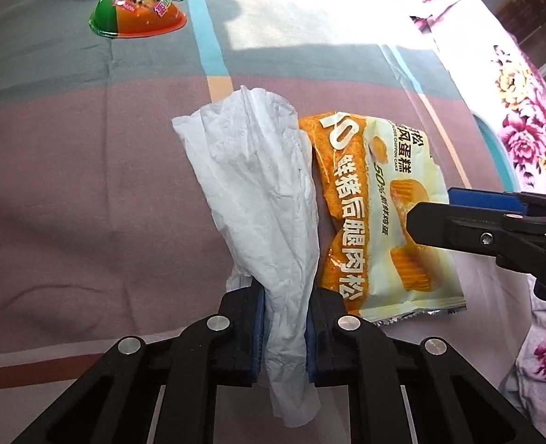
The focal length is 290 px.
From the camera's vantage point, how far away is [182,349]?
0.066m

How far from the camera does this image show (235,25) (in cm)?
17.5

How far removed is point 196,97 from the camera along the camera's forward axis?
0.476 ft

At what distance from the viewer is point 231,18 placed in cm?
17.6

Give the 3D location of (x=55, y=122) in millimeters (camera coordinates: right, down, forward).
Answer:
(-114, -49, 110)

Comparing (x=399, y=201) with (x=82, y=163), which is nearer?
(x=82, y=163)

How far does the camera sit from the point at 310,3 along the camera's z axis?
0.225 meters

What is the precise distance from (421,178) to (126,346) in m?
0.168

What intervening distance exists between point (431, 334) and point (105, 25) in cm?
29.6

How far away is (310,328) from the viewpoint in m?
0.080

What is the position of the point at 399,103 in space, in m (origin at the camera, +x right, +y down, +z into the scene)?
(0.113, -0.103, 0.219)

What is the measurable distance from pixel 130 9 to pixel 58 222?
0.444 feet

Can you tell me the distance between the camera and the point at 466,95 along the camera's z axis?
53.2cm

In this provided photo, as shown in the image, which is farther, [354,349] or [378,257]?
[378,257]

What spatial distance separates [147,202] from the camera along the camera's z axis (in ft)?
0.394

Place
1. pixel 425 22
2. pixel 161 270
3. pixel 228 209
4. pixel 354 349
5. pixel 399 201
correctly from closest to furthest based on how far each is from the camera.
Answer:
pixel 354 349 < pixel 228 209 < pixel 161 270 < pixel 399 201 < pixel 425 22

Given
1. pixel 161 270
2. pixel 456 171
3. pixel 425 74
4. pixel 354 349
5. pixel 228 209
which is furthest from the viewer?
pixel 425 74

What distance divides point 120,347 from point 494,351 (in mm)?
280

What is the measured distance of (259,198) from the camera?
3.64 inches

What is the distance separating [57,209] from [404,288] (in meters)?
0.170

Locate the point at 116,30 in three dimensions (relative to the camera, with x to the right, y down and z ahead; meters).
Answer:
(-0.103, -0.121, 0.133)

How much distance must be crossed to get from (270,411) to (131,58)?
8.05 inches

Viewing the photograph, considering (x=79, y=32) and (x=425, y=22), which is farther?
(x=425, y=22)
